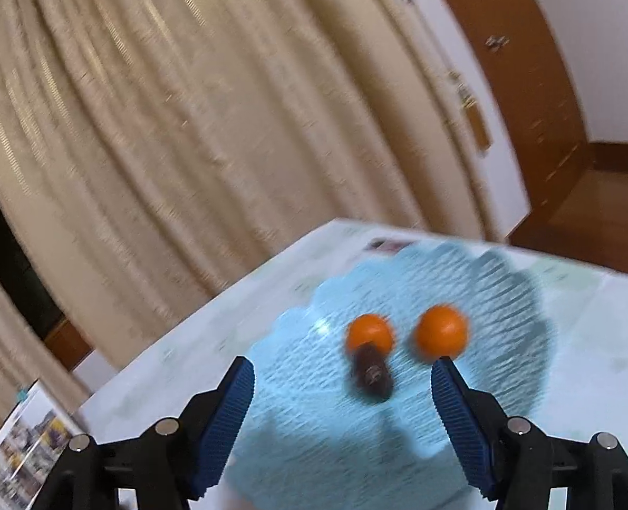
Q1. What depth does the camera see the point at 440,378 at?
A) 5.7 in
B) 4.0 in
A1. B) 4.0 in

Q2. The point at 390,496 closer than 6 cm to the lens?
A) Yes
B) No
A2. B) No

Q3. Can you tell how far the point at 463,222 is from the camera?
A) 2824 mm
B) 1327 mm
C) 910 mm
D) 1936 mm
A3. C) 910 mm

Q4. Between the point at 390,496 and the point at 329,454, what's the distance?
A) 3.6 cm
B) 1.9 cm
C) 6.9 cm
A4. C) 6.9 cm

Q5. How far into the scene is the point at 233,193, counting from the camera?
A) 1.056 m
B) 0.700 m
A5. B) 0.700 m

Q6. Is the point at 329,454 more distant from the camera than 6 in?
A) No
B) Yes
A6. B) Yes

